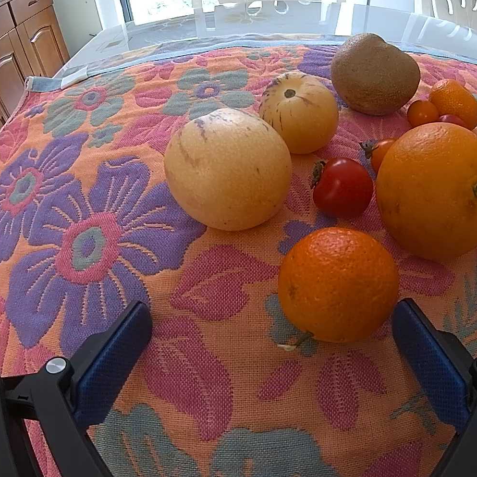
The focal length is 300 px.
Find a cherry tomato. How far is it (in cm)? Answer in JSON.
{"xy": [341, 183], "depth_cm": 12.4}
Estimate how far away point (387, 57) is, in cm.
15.6
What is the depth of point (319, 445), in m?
0.081
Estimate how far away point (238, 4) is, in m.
0.427
